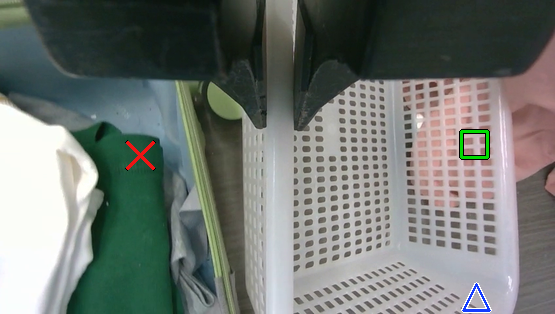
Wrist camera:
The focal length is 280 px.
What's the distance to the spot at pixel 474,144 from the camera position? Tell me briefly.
0.242 meters.
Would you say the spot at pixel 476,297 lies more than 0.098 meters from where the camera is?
yes
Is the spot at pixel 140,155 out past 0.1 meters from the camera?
yes
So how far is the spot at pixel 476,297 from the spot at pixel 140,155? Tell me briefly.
~0.286 meters
